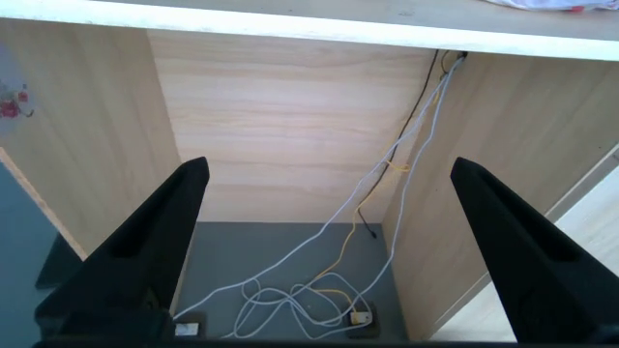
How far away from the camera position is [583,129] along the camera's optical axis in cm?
47.9

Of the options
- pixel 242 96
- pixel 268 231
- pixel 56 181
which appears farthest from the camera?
pixel 268 231

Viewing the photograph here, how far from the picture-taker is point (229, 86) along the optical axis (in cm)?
83.3

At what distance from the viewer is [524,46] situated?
293 mm

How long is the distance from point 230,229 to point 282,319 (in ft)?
1.234

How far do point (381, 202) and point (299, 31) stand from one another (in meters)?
0.974

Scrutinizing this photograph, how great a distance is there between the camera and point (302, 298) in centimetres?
107.5

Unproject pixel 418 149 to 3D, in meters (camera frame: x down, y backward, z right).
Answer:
(-0.095, -0.964, 0.322)

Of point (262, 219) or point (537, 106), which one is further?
point (262, 219)

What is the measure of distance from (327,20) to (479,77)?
0.565 metres

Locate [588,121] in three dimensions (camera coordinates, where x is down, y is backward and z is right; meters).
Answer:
(-0.088, -0.473, 0.405)

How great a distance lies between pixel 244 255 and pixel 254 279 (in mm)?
98

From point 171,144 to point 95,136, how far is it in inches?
14.44

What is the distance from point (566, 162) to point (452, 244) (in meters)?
0.355

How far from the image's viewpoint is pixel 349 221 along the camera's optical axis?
4.143 ft

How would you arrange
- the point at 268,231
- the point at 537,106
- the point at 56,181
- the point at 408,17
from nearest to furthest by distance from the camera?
the point at 408,17 → the point at 56,181 → the point at 537,106 → the point at 268,231

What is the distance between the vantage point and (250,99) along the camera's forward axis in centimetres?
86.3

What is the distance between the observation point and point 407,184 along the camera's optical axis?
3.390ft

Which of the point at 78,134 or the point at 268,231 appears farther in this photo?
the point at 268,231

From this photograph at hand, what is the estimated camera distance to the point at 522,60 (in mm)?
592

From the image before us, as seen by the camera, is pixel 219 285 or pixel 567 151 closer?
pixel 567 151

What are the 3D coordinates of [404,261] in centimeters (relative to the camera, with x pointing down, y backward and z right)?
(26.1, -106.4, 31.0)

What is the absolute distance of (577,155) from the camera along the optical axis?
48.8cm
